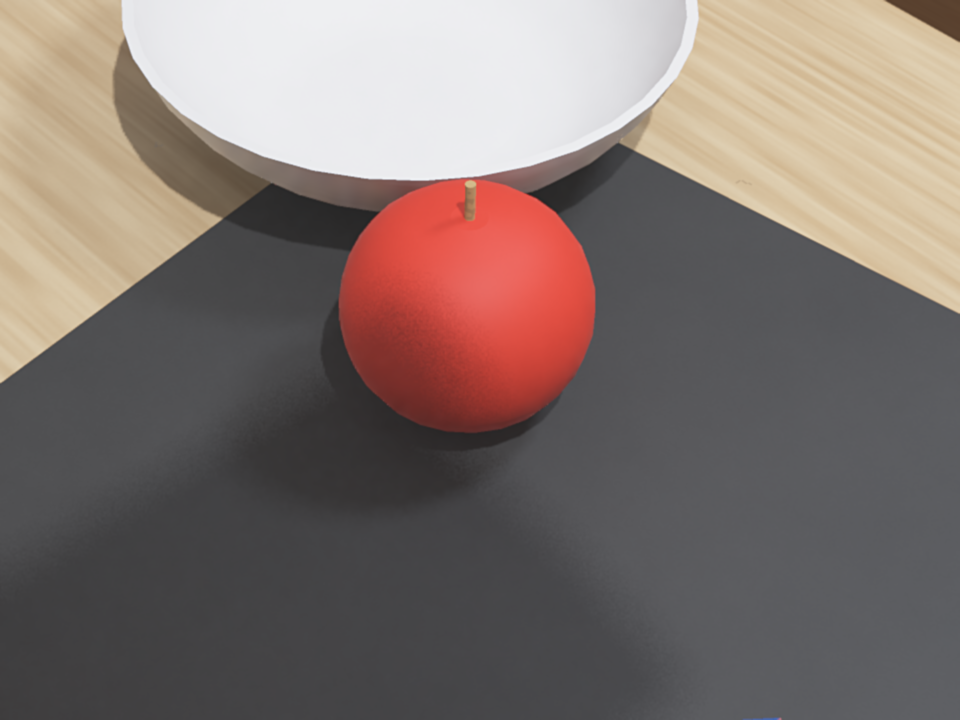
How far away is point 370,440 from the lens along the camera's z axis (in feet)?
1.556

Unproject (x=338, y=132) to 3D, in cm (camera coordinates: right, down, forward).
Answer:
(-4.0, -6.5, 55.1)

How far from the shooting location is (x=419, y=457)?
0.471m

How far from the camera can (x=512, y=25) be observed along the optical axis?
1.917 ft

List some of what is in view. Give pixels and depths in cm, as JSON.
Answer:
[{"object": "bowl", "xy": [409, 85], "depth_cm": 56.7}]

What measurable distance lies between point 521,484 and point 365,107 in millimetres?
146

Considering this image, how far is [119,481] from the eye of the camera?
0.463 m

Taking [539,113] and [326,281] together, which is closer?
[326,281]

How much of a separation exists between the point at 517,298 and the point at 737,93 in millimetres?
165

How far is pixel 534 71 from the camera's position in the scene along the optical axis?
57.2 centimetres

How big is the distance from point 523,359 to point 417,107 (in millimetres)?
141

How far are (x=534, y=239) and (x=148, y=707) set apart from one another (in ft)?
0.447

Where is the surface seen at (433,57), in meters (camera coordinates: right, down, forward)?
(-0.014, -0.090, 0.576)

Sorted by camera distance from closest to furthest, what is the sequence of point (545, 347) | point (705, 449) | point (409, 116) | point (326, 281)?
1. point (545, 347)
2. point (705, 449)
3. point (326, 281)
4. point (409, 116)

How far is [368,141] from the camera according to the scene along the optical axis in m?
0.548

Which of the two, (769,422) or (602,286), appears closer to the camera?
(769,422)

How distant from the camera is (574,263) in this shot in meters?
0.452

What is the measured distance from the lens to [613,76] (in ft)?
1.817
